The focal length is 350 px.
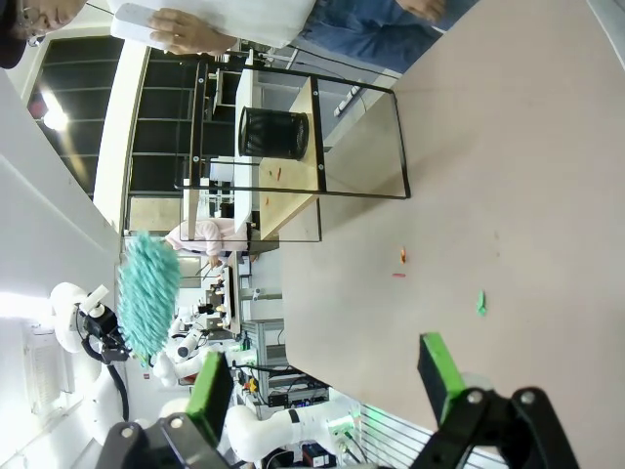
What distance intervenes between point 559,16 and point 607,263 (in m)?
0.267

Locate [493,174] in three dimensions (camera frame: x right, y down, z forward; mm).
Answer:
(221, -82, 386)

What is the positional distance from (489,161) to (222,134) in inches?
243.16

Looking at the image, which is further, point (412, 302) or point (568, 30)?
point (412, 302)

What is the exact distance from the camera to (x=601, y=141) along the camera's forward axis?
0.797ft

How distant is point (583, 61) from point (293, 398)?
2.551m

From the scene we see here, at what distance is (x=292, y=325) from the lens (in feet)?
3.844

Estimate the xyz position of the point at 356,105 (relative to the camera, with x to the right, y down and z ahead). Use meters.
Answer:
(0.324, -1.013, 2.459)

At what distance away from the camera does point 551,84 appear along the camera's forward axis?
289mm

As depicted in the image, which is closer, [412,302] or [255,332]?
[412,302]

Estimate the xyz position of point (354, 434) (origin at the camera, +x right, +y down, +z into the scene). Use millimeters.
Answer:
(130, 597, 975)

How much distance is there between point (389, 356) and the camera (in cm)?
61.0

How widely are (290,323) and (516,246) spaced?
3.046ft

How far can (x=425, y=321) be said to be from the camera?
1.698ft

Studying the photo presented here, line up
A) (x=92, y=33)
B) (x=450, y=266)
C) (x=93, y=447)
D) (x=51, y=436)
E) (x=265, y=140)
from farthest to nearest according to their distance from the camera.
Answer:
(x=92, y=33), (x=93, y=447), (x=51, y=436), (x=265, y=140), (x=450, y=266)

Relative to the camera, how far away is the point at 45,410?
6.911 ft

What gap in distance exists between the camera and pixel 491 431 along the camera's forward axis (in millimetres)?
84

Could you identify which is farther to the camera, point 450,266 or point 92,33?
point 92,33

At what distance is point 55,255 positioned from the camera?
9.185 feet

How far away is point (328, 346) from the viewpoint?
2.877 feet

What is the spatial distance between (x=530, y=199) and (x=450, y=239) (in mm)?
146

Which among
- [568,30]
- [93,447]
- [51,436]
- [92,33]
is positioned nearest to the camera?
[568,30]

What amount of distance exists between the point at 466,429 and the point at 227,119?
6.625 meters
